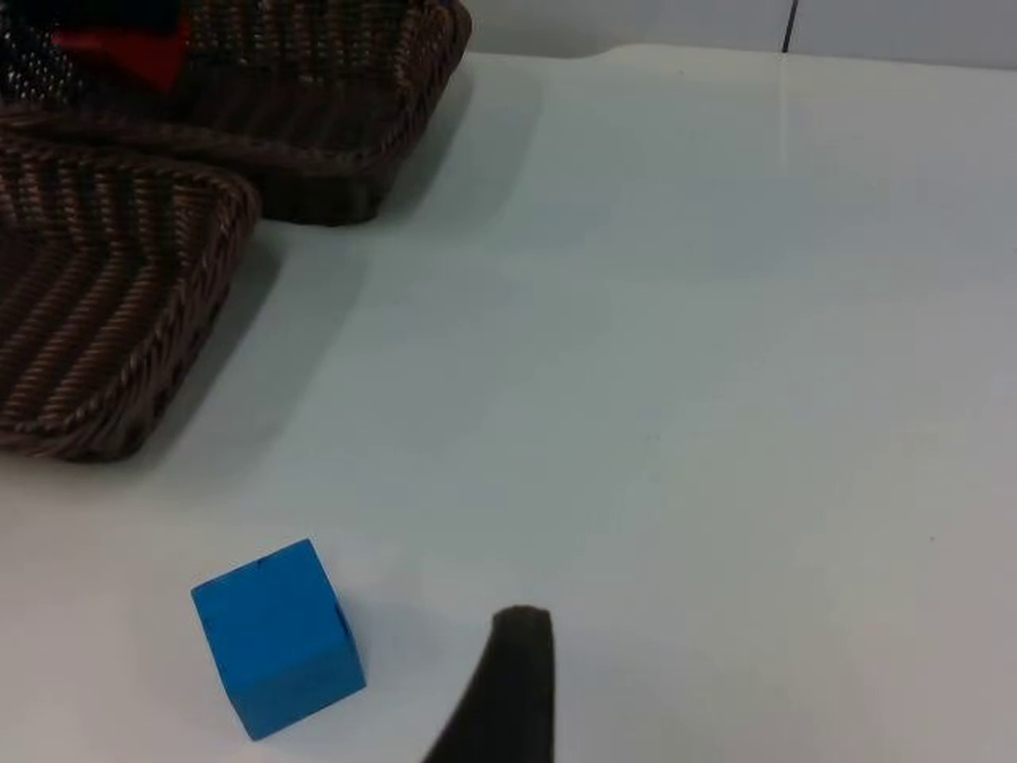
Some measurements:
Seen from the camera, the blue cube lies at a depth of 37.0 centimeters.
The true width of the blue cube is 5.0 centimeters.
